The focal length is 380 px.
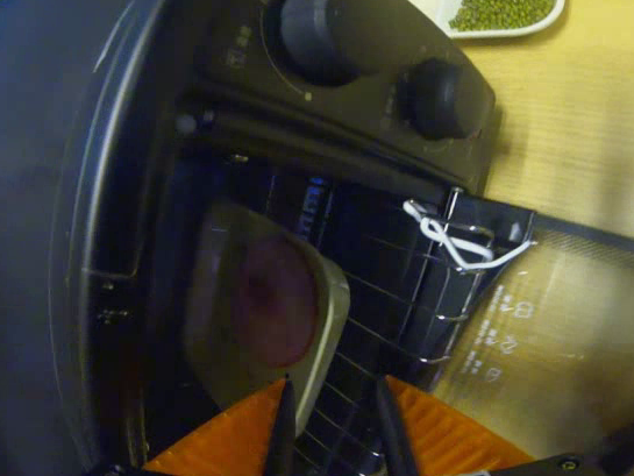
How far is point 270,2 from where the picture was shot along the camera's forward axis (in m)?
0.080

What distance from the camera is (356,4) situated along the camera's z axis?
88 mm

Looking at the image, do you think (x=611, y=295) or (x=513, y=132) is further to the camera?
(x=513, y=132)

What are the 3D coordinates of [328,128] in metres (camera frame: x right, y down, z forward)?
(0.004, -0.039, 0.112)

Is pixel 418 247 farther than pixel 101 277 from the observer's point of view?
Yes

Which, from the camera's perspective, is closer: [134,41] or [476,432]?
[134,41]

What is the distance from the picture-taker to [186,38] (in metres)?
0.069

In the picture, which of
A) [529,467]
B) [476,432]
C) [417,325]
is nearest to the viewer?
[529,467]

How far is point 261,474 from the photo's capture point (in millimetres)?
80

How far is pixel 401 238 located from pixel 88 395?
15.0cm

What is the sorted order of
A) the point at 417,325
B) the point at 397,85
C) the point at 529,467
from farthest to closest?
the point at 417,325, the point at 397,85, the point at 529,467

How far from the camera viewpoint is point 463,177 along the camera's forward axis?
0.583 ft

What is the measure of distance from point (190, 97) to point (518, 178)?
0.186m

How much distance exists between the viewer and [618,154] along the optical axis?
14.4 cm

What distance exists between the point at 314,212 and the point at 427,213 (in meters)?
0.083

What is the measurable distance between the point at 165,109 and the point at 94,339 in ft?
0.218

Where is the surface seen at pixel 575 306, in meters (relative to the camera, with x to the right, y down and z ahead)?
(0.131, 0.041, 0.154)

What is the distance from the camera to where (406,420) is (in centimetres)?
10.7

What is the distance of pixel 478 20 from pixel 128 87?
0.231 m

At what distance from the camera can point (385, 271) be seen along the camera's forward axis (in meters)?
0.184

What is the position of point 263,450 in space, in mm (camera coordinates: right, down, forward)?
(-16, 71, 92)

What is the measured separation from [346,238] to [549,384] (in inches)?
5.99

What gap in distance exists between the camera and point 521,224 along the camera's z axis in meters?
0.150
